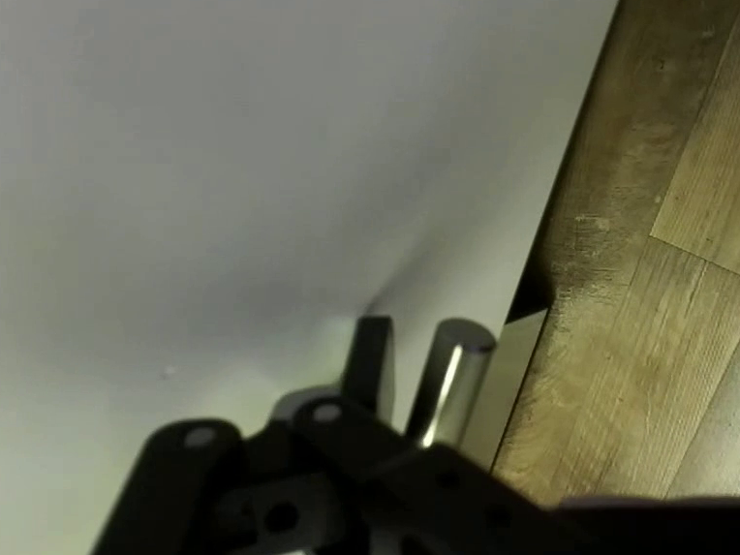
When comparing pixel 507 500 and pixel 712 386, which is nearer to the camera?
pixel 507 500

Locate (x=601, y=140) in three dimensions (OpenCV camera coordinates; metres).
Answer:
(0.315, -0.187, 0.939)

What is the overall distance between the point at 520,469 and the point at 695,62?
26.16 inches

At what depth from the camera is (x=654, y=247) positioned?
0.91 meters

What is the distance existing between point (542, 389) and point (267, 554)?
39.37 inches

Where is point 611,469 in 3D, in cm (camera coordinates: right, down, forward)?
(35.5, 28.3, 101.1)

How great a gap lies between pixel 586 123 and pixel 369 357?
0.90 meters

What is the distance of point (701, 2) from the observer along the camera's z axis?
822 millimetres

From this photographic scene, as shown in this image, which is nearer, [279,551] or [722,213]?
[279,551]

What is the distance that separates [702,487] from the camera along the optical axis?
3.015 ft

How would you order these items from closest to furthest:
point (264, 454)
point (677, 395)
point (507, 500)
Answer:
point (507, 500) → point (264, 454) → point (677, 395)

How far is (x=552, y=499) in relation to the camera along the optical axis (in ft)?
3.60

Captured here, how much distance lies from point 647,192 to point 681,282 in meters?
0.13

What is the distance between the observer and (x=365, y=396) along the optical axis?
0.13m

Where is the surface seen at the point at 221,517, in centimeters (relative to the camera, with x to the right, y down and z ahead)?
(-2.1, 3.4, 10.5)

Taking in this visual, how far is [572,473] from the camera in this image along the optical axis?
1061mm

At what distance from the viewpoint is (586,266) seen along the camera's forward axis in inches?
38.68

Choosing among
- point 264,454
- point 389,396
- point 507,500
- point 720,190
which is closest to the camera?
point 507,500

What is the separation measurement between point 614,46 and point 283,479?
0.93 metres

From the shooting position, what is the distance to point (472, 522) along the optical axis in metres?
0.08

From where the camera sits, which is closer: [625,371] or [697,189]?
[697,189]

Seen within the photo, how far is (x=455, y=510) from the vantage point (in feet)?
0.28

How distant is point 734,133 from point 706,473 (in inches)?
17.76
